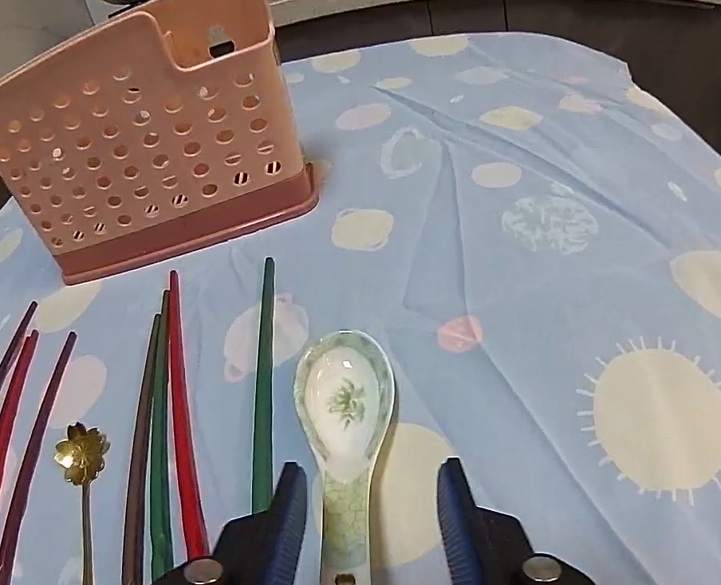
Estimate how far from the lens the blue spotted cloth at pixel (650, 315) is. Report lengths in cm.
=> 18.8cm.
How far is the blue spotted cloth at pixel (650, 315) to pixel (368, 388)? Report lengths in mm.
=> 125mm.
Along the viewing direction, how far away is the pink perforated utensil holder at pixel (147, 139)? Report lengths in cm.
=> 24.3cm.
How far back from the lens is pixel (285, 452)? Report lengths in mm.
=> 176mm.
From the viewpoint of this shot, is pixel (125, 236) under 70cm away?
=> Yes.
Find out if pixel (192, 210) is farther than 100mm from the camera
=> Yes.
